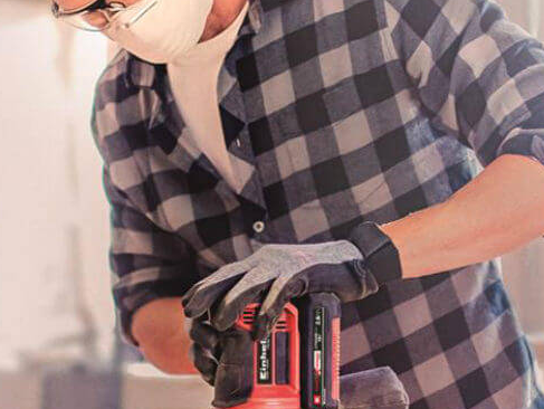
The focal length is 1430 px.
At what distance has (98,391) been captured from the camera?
4580 millimetres

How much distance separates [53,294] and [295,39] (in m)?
3.46

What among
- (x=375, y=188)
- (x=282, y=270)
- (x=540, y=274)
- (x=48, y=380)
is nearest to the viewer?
(x=282, y=270)

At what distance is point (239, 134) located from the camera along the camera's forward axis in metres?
1.79

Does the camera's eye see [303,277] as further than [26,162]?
No

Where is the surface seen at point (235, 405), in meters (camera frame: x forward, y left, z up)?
(1.44, 0.04, -0.20)

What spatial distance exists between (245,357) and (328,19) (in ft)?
1.68

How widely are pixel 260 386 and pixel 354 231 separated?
0.19 meters

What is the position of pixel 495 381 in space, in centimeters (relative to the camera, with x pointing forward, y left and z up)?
(178, -28, -22)

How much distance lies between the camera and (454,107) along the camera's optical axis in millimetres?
1664

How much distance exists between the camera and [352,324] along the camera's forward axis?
180 cm

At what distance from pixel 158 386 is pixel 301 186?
225 cm

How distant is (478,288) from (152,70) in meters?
0.50

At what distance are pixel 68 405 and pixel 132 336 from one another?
2766mm

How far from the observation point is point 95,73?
5030 millimetres

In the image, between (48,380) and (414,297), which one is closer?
(414,297)

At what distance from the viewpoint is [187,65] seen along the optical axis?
1.84 metres

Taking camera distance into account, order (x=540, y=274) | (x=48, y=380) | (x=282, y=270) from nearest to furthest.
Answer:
(x=282, y=270) < (x=540, y=274) < (x=48, y=380)

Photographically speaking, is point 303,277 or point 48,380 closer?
point 303,277

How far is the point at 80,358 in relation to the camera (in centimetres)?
492

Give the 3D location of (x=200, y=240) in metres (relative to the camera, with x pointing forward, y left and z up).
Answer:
(1.88, 0.09, -0.05)

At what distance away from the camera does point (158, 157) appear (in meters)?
1.88

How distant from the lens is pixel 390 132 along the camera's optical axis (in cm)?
174
